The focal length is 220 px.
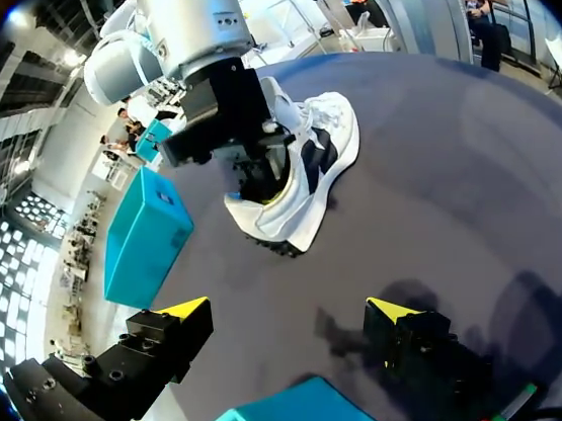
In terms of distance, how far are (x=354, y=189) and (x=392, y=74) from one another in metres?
0.306

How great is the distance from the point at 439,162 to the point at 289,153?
20.7 centimetres

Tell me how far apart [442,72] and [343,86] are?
23.2cm

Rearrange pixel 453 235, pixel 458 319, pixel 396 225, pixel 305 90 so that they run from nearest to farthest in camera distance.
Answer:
pixel 458 319, pixel 453 235, pixel 396 225, pixel 305 90

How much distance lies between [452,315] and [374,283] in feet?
0.336

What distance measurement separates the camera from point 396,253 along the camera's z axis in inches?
8.63

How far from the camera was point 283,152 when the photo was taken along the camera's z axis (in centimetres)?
25.4

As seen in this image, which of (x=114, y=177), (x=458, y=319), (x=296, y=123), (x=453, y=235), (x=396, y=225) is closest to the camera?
(x=458, y=319)

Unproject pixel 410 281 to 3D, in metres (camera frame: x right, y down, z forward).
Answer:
(0.142, 0.077, 0.195)

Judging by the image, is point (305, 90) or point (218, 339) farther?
point (305, 90)

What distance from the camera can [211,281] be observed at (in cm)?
36.9

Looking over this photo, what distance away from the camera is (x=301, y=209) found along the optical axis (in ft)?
0.874

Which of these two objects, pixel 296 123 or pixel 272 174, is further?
pixel 296 123

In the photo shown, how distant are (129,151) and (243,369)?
563.2 centimetres

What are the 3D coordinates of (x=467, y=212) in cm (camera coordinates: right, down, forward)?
(22.1, -0.1, 18.3)

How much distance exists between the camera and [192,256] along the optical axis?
0.438 meters

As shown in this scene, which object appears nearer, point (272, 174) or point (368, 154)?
point (272, 174)

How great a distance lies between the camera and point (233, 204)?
0.254 meters

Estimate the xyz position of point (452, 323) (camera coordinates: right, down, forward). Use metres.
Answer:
(0.177, 0.115, 0.145)

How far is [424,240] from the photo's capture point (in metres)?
0.205

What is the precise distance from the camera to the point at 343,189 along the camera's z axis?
0.983ft

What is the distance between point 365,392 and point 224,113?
31.9cm

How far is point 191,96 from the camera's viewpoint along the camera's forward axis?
17.4 cm
